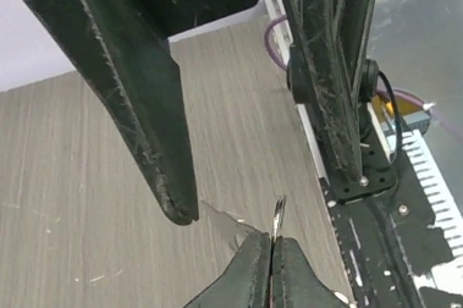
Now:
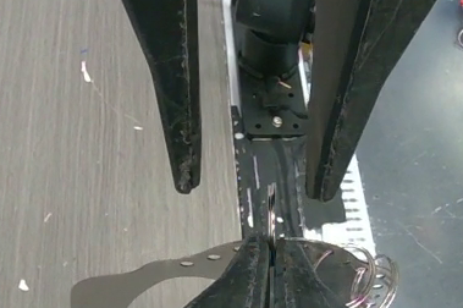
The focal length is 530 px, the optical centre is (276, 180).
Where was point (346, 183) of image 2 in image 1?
[445, 222]
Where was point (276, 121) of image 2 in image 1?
[363, 181]
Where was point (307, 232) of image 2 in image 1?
[417, 279]
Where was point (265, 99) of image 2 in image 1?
[348, 163]
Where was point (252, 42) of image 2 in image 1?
[320, 116]
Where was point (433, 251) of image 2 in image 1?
out of view
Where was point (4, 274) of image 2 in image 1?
out of view
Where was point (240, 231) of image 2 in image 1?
[350, 293]
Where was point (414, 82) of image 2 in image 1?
out of view
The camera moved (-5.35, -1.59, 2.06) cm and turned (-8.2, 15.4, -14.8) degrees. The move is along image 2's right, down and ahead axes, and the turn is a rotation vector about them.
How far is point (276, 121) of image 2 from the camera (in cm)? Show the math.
Match in image 1: (363, 181)
Lens distortion: small
Without the rotation = (363, 181) rotated by (8.2, -15.4, 14.8) degrees = (228, 109)
Disparity in x = 228 - 276 = -48 px
Pixels from centre = 228 - 276 = -48 px
Depth = (focal length * move right - pixels from centre * move ahead) / disparity = (530 * (-5.35) - (-48) * 2.06) / (-48) = (-2835.5 - (-98.88)) / (-48) = -2736.62 / (-48) = 57.0 cm
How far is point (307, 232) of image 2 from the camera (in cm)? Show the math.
Match in image 1: (417, 279)
Lens distortion: small
Without the rotation = (417, 279) rotated by (8.2, -15.4, 14.8) degrees = (253, 214)
Disparity in x = 253 - 307 = -54 px
Pixels from centre = 253 - 276 = -23 px
Depth = (focal length * move right - pixels from centre * move ahead) / disparity = (530 * (-5.35) - (-23) * 2.06) / (-54) = (-2835.5 - (-47.38)) / (-54) = -2788.12 / (-54) = 51.6 cm
